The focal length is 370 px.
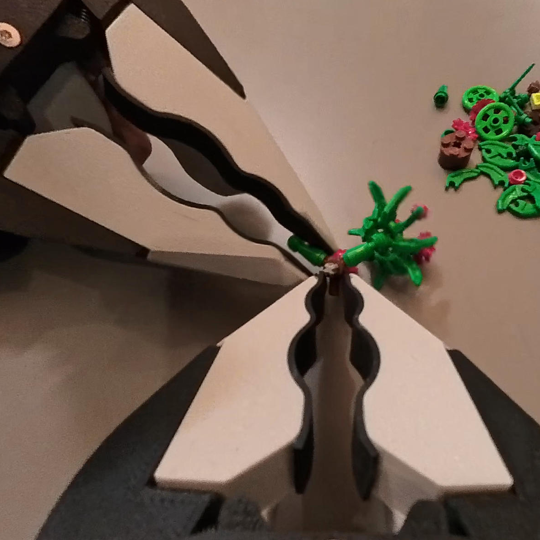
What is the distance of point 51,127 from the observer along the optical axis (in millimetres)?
146

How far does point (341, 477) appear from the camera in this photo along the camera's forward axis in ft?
0.432

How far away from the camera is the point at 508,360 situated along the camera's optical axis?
0.133m

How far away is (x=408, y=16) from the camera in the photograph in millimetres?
238

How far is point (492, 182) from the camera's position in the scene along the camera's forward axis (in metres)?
0.171

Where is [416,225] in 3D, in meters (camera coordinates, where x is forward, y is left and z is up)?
(0.172, -0.074, 0.021)

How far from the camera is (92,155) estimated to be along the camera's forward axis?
126mm

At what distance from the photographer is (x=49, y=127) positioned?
0.145 metres

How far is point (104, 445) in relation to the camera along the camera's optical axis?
7.3 centimetres

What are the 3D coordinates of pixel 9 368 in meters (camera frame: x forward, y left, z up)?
(0.194, 0.116, -0.048)

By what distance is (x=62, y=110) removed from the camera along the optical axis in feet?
0.483

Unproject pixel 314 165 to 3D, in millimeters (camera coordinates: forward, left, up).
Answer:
(204, -28, 54)
